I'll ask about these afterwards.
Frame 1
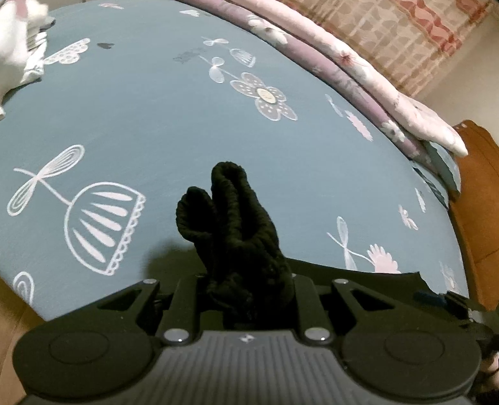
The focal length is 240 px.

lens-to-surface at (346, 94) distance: 0.931 meters
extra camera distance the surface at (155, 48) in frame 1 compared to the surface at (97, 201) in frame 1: 0.208 meters
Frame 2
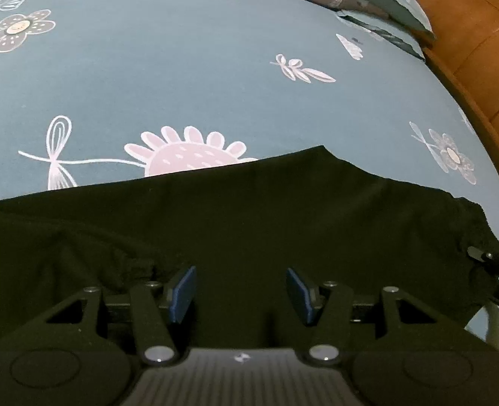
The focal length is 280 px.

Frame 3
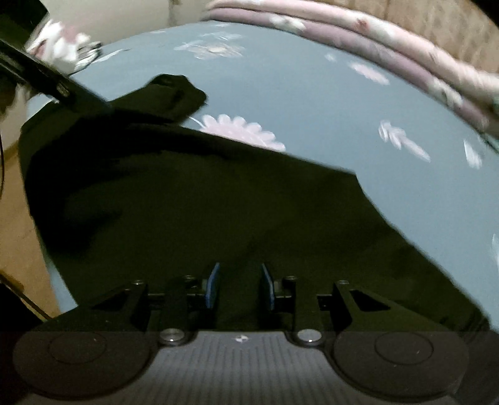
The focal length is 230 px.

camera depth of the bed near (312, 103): 0.362 meters
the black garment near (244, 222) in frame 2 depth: 0.241 meters
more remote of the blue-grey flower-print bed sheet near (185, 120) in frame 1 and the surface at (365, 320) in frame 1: the blue-grey flower-print bed sheet near (185, 120) in frame 1
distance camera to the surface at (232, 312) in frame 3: 0.151 meters
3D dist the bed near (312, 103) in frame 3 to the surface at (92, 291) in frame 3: 0.416 meters
